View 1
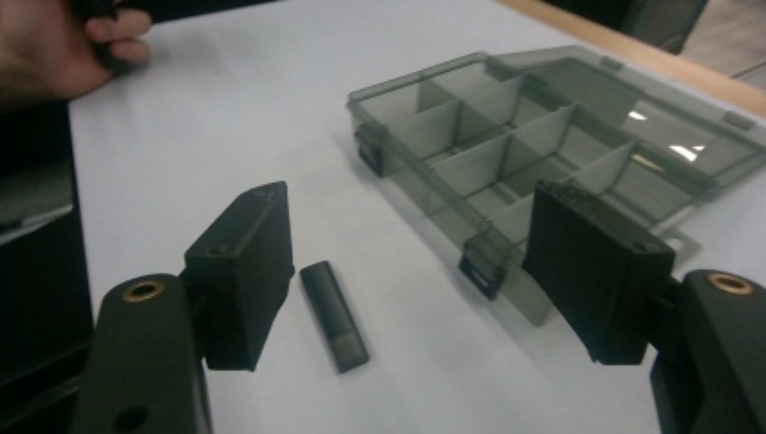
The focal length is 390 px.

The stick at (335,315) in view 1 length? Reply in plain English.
Based on the photo, the length of the stick at (335,315) in view 1 is estimated at 0.060 m.

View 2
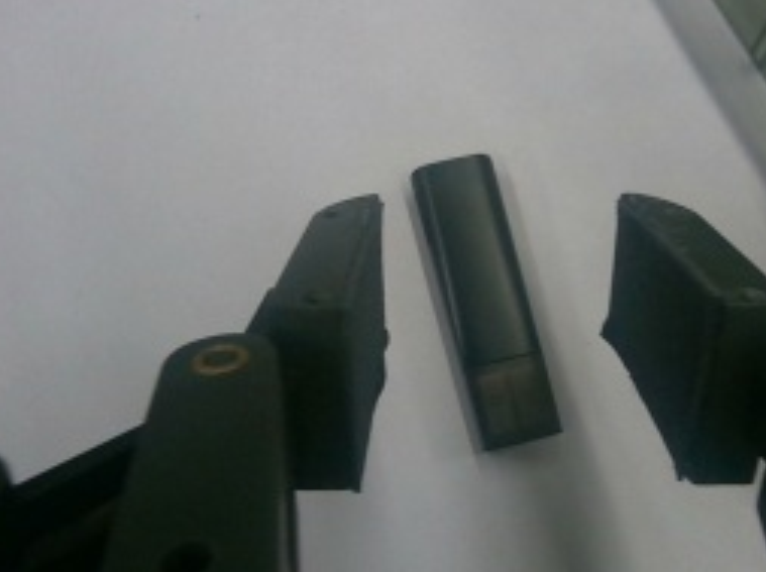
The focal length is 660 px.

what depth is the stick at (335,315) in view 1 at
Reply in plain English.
From the lens, the stick at (335,315) in view 1 is about 0.199 m away.

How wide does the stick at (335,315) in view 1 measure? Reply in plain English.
To fit around the stick at (335,315) in view 1, the fingers should spread 0.016 m.

